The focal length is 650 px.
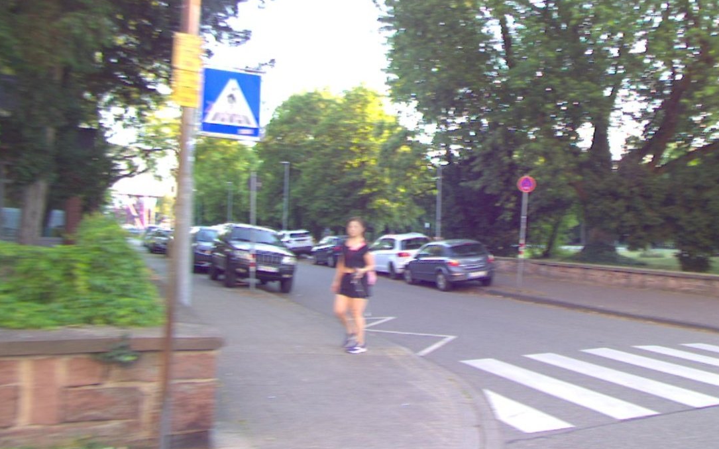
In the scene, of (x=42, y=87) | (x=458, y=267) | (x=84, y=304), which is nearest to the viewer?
(x=84, y=304)

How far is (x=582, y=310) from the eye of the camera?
1404 centimetres

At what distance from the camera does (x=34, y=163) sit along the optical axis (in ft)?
41.5

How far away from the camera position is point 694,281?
1600 cm

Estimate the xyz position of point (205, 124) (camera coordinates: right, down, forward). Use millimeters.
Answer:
(-1798, -1137, 7895)

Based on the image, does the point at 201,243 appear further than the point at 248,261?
Yes

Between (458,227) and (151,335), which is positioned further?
(458,227)

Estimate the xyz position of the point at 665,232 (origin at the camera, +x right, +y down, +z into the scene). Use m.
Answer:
(9.24, 0.24, 19.10)

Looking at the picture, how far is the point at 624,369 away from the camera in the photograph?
7573mm

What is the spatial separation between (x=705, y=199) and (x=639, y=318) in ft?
20.7

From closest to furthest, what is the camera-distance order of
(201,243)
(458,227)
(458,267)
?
(458,267) → (201,243) → (458,227)

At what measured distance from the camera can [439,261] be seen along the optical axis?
19591mm

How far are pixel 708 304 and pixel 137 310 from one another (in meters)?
13.1

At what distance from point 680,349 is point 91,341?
319 inches

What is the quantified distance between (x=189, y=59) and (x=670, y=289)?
1552 centimetres

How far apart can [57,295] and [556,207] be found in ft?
96.3

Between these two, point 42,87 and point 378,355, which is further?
point 42,87

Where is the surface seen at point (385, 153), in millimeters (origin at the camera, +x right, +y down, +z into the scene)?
(1689, -4291, 41150)

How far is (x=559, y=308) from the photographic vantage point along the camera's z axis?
14610mm

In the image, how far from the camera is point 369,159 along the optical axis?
4503 centimetres

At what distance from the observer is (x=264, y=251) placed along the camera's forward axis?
17292 millimetres

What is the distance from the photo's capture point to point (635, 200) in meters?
18.4

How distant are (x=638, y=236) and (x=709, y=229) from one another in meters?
1.94
